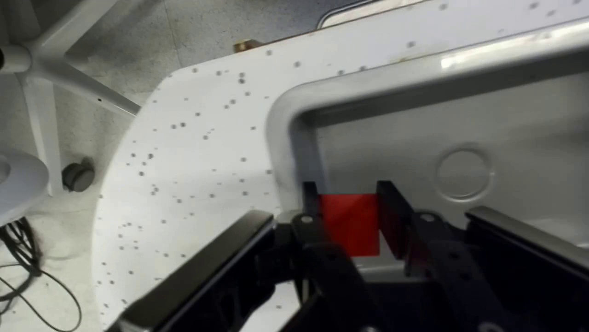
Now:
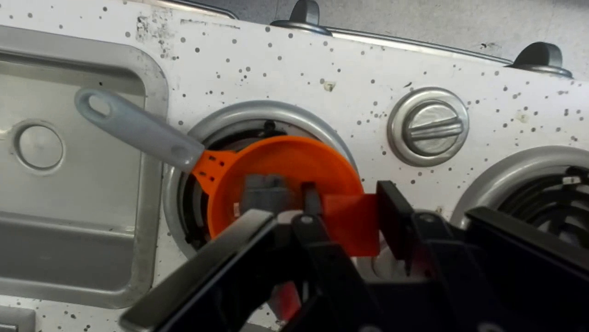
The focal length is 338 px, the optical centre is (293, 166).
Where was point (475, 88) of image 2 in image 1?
out of view
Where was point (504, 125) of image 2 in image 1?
out of view
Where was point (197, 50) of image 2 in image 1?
out of view
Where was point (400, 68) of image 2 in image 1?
out of view
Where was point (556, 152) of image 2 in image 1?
out of view
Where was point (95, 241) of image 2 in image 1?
hidden
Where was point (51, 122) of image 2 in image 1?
[474, 143]
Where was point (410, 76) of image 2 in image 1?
out of view
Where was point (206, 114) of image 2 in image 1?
out of view
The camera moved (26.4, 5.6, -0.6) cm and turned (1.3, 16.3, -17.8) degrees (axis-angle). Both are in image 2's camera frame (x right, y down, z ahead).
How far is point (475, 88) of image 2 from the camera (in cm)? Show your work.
Same point in image 1: out of view, so can't triangulate
Depth by eye ≈ 22.4 cm
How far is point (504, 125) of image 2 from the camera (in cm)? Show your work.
Same point in image 1: out of view, so can't triangulate
Depth by eye ≈ 23.0 cm
